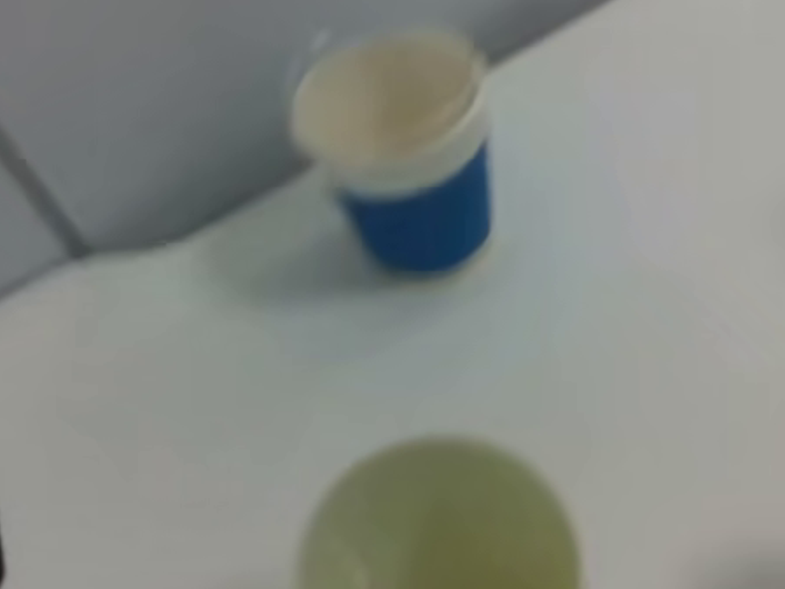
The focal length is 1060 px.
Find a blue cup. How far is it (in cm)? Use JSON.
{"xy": [387, 110], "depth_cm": 44.4}
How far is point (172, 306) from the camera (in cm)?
47.2
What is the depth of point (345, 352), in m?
0.430
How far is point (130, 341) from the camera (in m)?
0.462
